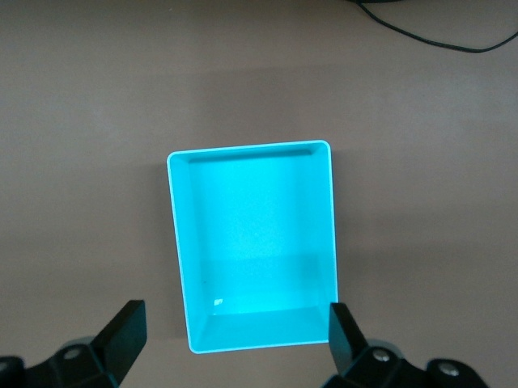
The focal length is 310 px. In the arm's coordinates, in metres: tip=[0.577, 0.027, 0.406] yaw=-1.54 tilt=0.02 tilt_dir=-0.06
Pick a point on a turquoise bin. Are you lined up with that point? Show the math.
Turquoise bin: pixel (254, 218)
Where the gripper would land: (252, 206)
Offset right in the picture ≈ 0.003 m
Offset up in the picture ≈ -0.021 m
Picture right, in the arm's axes = (cos(yaw), sin(yaw)) = (cos(-1.54), sin(-1.54)) = (0.031, -1.000)
Picture up, in the arm's axes = (-sin(yaw), cos(yaw)) = (1.000, 0.031)
Move = offset right × picture right + offset up × picture up = 0.003 × (0.031, -1.000) + (-0.021) × (1.000, 0.031) = (-0.021, -0.004) m
Target = tip + move = (0.577, 0.027) + (-0.021, -0.004) = (0.556, 0.023) m
Distance to move = √((-0.021)² + (-0.004)²) = 0.021 m
Lined up (within 0.02 m)? 0.021 ≥ 0.02, so no
